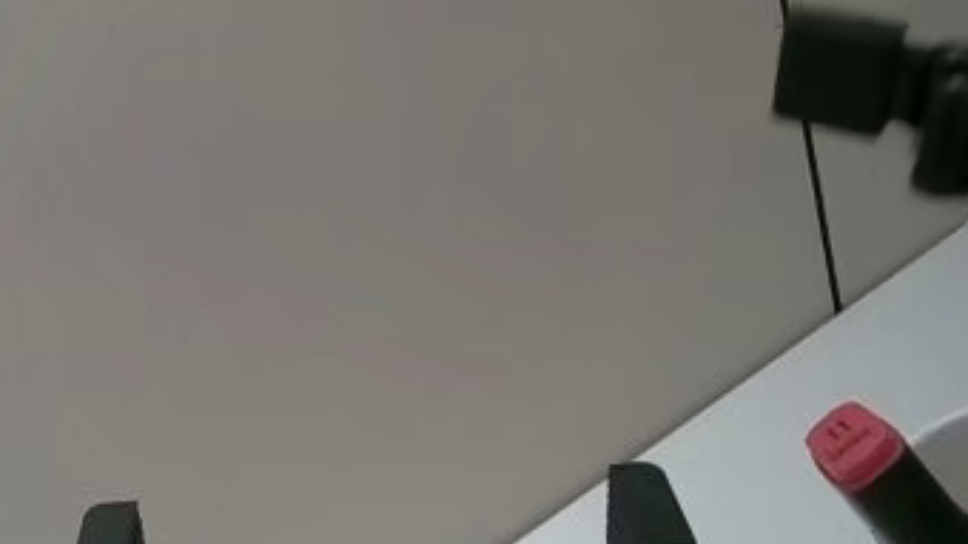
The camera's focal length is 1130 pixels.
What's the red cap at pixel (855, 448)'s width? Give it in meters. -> 0.014 m
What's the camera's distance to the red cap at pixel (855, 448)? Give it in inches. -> 7.4 in
